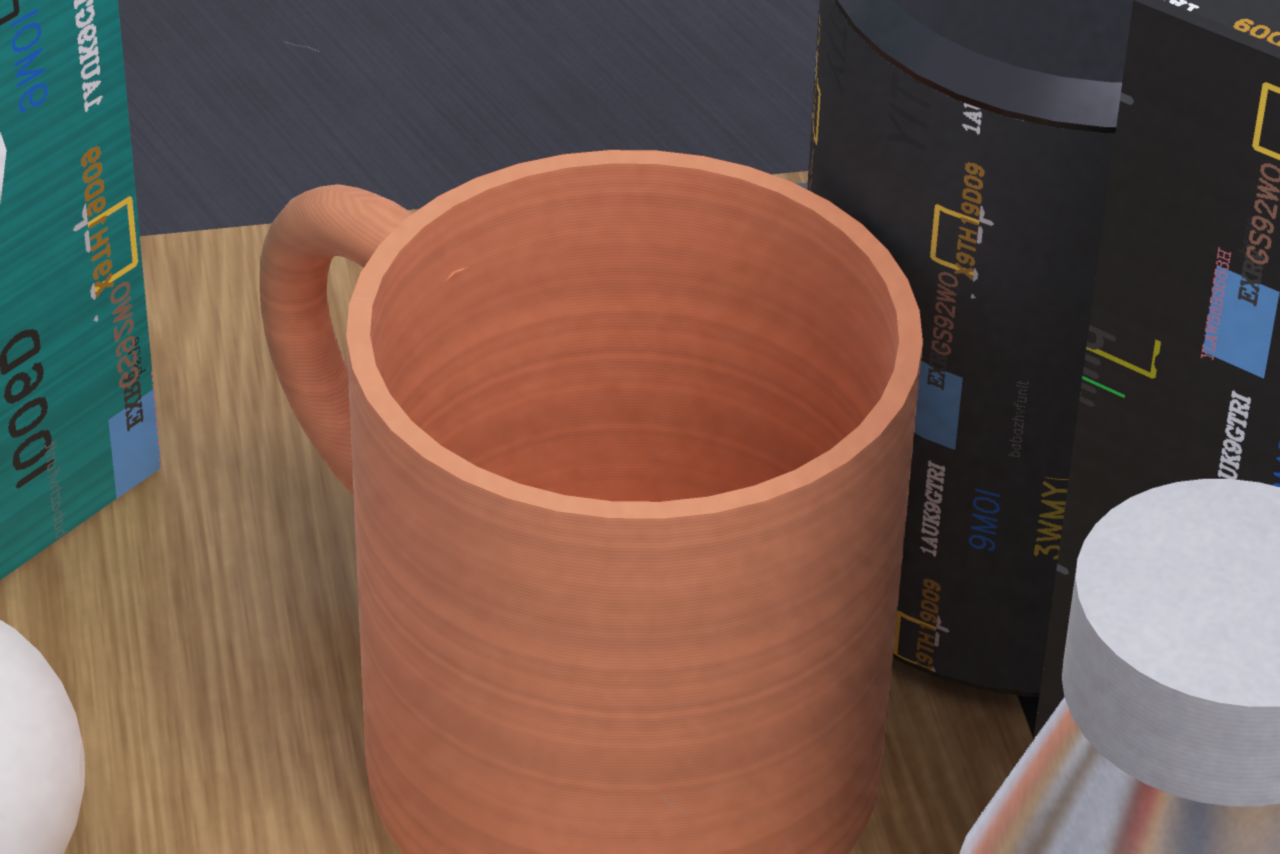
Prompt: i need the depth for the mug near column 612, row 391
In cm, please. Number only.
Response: 50.9

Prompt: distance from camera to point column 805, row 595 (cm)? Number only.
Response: 44.7

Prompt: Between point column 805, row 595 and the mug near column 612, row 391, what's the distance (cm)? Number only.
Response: 7.1

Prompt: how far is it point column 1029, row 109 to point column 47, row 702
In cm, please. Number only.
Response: 14.8

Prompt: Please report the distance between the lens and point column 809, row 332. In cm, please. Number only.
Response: 48.8

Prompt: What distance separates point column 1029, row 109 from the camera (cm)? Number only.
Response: 44.7

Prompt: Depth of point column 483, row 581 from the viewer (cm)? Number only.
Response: 44.3

